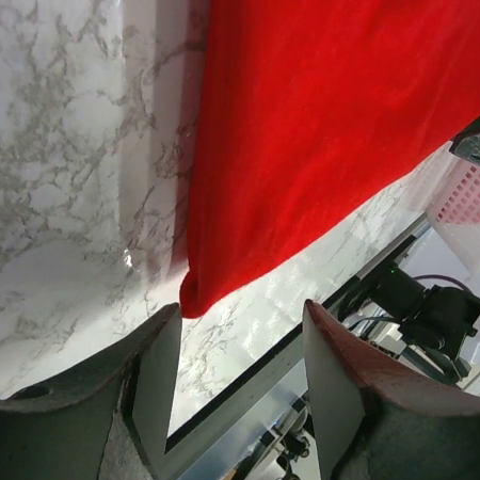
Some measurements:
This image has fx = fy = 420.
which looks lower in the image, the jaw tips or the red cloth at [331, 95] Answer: In the image, the jaw tips appear lower than the red cloth at [331, 95].
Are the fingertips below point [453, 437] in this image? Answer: No.
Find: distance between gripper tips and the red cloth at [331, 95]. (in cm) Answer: About 7.9 cm from the red cloth at [331, 95].
